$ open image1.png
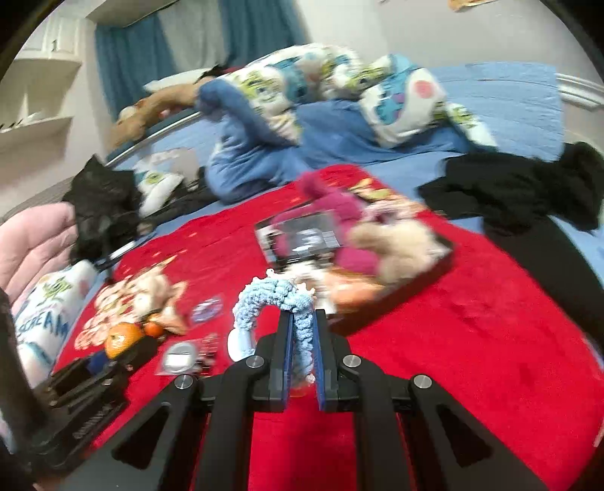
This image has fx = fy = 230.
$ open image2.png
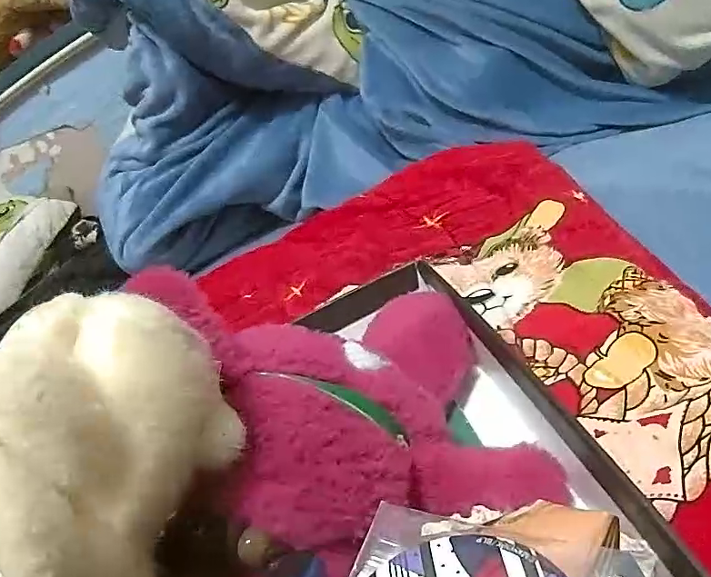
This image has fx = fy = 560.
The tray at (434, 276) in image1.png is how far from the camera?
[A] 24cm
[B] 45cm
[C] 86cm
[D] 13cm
[A]
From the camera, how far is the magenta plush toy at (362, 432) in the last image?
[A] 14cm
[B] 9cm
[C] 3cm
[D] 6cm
[A]
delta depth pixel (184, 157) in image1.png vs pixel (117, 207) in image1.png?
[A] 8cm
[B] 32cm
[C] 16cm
[B]
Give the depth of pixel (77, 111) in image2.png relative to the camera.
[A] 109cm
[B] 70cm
[A]
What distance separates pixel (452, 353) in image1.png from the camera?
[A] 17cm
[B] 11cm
[A]
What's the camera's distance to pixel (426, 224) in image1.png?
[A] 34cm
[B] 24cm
[A]
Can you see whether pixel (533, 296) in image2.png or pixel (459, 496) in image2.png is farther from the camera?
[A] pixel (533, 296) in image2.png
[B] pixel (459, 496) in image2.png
[A]
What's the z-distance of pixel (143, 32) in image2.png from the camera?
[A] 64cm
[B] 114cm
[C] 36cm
[A]
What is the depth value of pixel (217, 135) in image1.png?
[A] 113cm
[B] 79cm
[A]
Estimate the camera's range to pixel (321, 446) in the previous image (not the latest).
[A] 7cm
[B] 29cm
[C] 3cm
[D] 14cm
[D]
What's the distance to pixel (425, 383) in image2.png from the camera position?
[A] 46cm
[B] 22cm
[B]
